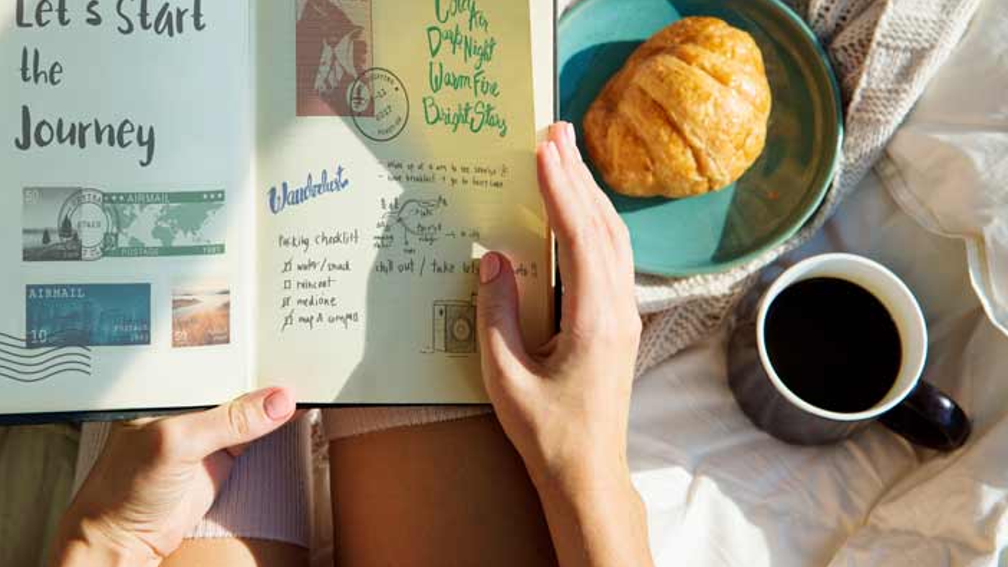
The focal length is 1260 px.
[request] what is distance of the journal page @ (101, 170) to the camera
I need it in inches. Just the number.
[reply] 20.8
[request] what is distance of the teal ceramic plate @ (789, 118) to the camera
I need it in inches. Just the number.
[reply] 27.5
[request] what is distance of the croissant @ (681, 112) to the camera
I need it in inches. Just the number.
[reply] 25.2
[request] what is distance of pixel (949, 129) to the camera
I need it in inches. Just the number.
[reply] 26.8
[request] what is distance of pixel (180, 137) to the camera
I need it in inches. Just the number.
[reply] 21.0
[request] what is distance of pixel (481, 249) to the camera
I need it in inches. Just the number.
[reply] 21.7
